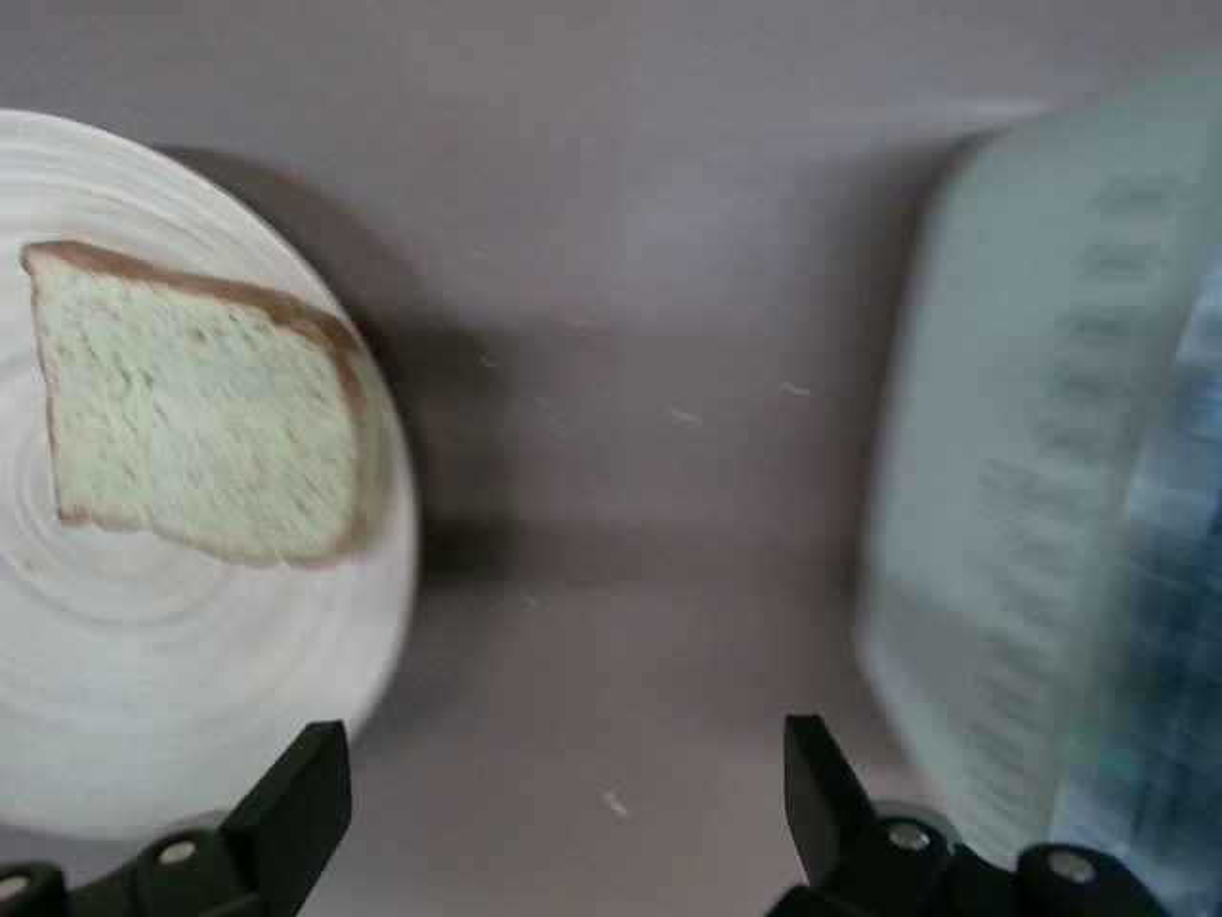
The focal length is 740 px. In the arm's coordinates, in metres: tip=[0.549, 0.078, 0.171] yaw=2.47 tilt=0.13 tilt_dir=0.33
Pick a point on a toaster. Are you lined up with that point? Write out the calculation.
Toaster: pixel (1068, 518)
Where the gripper would land: (613, 515)
Offset right in the image ≈ 0.111 m
Offset up in the image ≈ 0.045 m
Image right, in the arm's axes = (cos(yaw), sin(yaw)) = (cos(2.47), sin(2.47)) = (-0.783, 0.622)
Image up, in the arm's axes = (-sin(yaw), cos(yaw)) = (-0.622, -0.783)
Move = offset right × image right + offset up × image up = 0.111 × (-0.783, 0.622) + 0.045 × (-0.622, -0.783) = (-0.115, 0.034) m
Target = tip + move = (0.549, 0.078) + (-0.115, 0.034) = (0.434, 0.112) m
Length of the move = √((-0.115)² + 0.034²) = 0.120 m
Lined up (within 0.02 m)? 0.120 ≥ 0.02, so no
